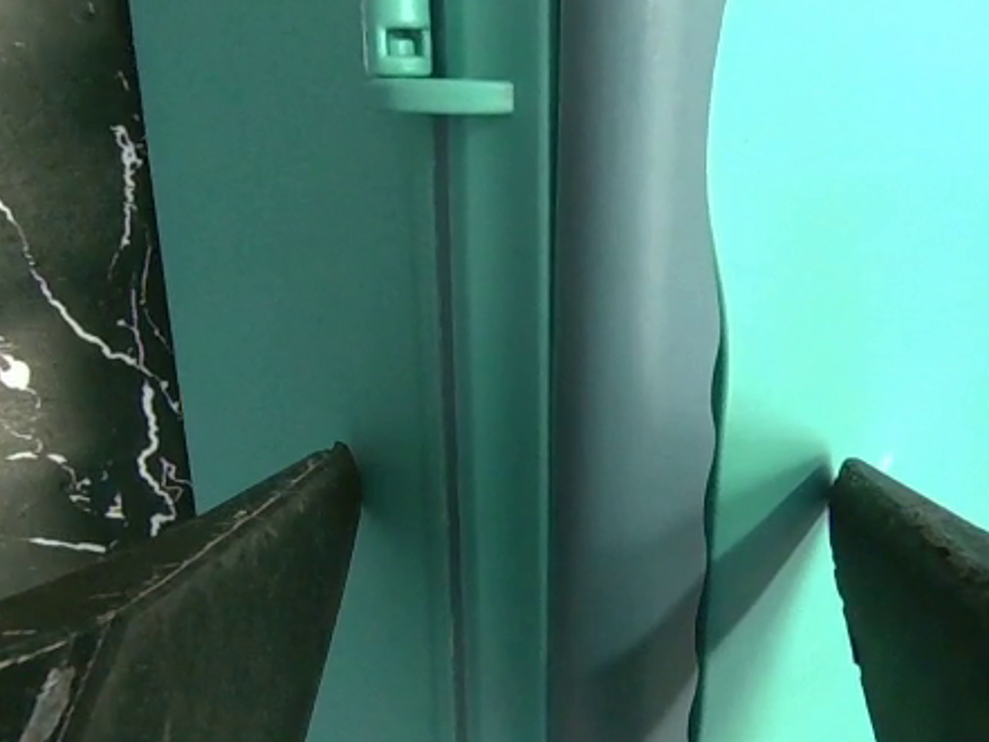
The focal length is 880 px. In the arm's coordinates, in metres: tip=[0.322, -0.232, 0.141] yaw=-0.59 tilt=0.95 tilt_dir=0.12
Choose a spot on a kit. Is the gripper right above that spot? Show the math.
Kit: at (638, 265)
Going straight down, the gripper lands at: (587, 472)
Offset right in the image ≈ -0.021 m, ignoring height (the point only appears right of the landing spot because of the viewpoint)
Offset up in the image ≈ 0.042 m
Image right, in the arm's axes = (cos(yaw), sin(yaw)) = (cos(-0.59), sin(-0.59)) = (0.831, -0.556)
Image up, in the arm's axes = (-sin(yaw), cos(yaw)) = (0.556, 0.831)
Move = offset right × image right + offset up × image up = -0.021 × (0.831, -0.556) + 0.042 × (0.556, 0.831) = (0.006, 0.047) m
New position = tip + move = (0.322, -0.232) + (0.006, 0.047) = (0.328, -0.185) m
Distance to move = √(0.006² + 0.047²) = 0.047 m
Lined up (within 0.02 m)? 0.047 ≥ 0.02, so no
